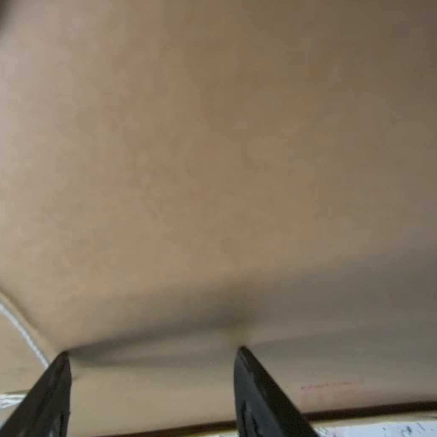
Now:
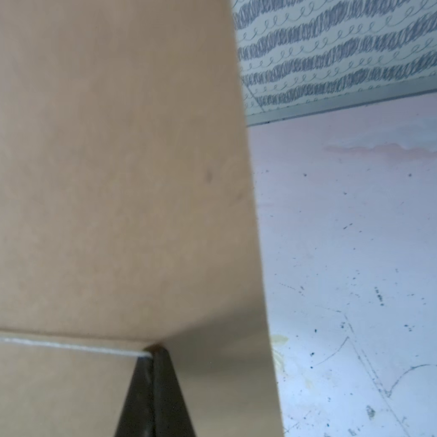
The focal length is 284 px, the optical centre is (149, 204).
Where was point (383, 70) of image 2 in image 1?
out of view
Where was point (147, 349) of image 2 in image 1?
moved
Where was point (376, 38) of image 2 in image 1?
out of view
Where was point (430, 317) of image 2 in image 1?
out of view
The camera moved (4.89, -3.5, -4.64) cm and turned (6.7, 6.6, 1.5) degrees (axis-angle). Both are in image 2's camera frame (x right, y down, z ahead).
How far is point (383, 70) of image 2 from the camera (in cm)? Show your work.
Same point in image 1: out of view, so can't triangulate
Estimated depth: about 40.1 cm
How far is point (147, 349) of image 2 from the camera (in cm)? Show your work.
Same point in image 1: it moved, so can't triangulate
Estimated depth: about 9.1 cm
